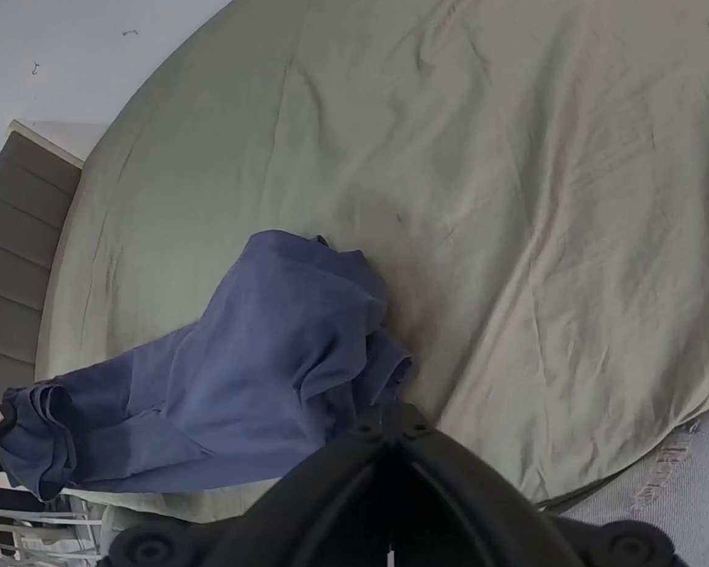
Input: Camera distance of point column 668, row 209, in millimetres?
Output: About 145 mm.
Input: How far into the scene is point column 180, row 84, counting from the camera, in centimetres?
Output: About 63.2 cm.
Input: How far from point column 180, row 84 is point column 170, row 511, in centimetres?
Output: About 77.9 cm.
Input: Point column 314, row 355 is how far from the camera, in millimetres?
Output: About 186 mm.
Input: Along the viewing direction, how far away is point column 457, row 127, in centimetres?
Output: About 23.8 cm.
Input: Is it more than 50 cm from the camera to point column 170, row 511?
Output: No.
